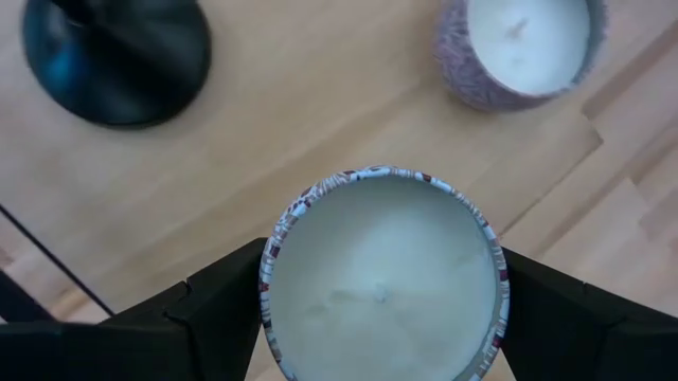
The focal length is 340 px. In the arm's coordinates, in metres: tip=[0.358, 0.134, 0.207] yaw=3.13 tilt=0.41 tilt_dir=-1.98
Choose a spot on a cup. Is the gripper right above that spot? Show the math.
Cup: at (385, 274)
Where the gripper would land: (373, 253)
Gap right in the image ≈ -0.002 m
Gap up in the image ≈ -0.003 m
Image right, in the arm's axes = (cos(yaw), sin(yaw)) = (cos(3.13), sin(3.13)) = (-1.000, 0.012)
Image up, in the arm's axes = (-sin(yaw), cos(yaw)) = (-0.012, -1.000)
Move = gap right × image right + gap up × image up = -0.002 × (-1.000, 0.012) + (-0.003) × (-0.012, -1.000) = (0.002, 0.003) m
Target = tip + move = (0.358, 0.134) + (0.002, 0.003) = (0.360, 0.137) m
Distance to move = √(0.002² + 0.003²) = 0.004 m
Lined up (within 0.02 m)? 0.004 < 0.02, so yes
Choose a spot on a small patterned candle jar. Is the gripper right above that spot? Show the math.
Small patterned candle jar: at (516, 46)
Where the gripper would land: (373, 253)
Gap right in the image ≈ 0.063 m
Gap up in the image ≈ 0.079 m
Image right, in the arm's axes = (cos(yaw), sin(yaw)) = (cos(3.13), sin(3.13)) = (-1.000, 0.012)
Image up, in the arm's axes = (-sin(yaw), cos(yaw)) = (-0.012, -1.000)
Move = gap right × image right + gap up × image up = 0.063 × (-1.000, 0.012) + 0.079 × (-0.012, -1.000) = (-0.064, -0.078) m
Target = tip + move = (0.358, 0.134) + (-0.064, -0.078) = (0.294, 0.056) m
Distance to move = √((-0.064)² + (-0.078)²) = 0.101 m
Lined up (within 0.02 m)? 0.101 ≥ 0.02, so no
